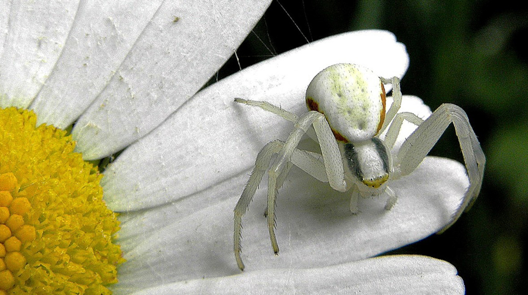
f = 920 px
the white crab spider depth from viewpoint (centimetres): 6
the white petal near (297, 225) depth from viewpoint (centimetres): 5
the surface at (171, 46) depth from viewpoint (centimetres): 6
